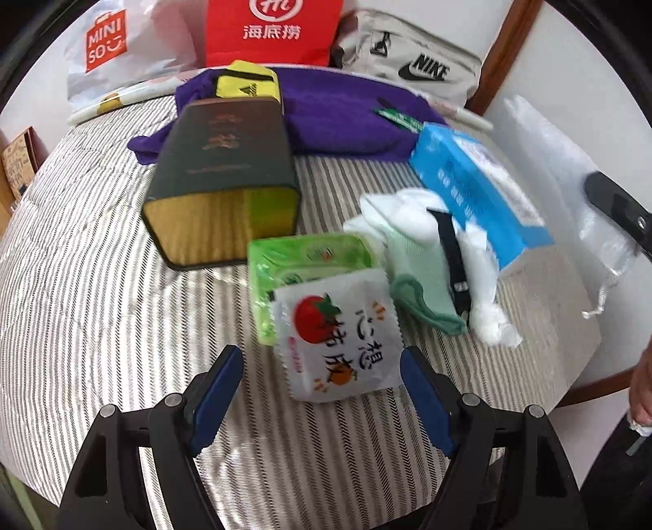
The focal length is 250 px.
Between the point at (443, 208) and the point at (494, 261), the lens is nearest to the point at (494, 261).
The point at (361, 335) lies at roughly 12.2 cm from the camera.
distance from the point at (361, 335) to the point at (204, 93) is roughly 28.9 cm
